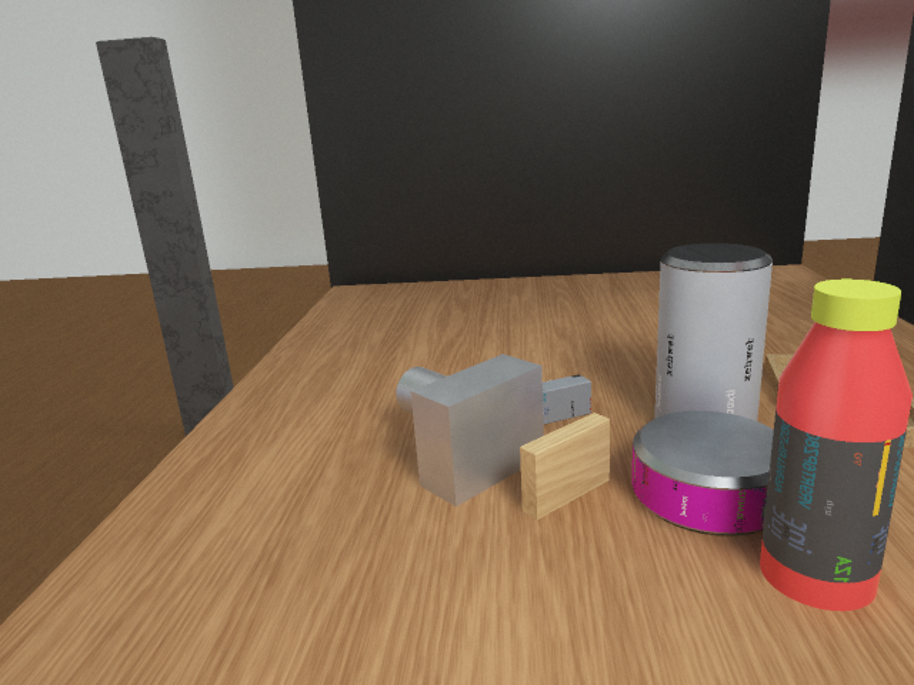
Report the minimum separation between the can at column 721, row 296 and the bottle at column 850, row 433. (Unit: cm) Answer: About 9.7 centimeters.
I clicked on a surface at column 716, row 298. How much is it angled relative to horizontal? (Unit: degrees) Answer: About 90°.
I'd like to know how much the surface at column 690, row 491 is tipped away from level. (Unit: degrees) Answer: About 89°.
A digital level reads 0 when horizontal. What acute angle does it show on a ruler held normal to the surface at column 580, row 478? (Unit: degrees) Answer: About 0°.
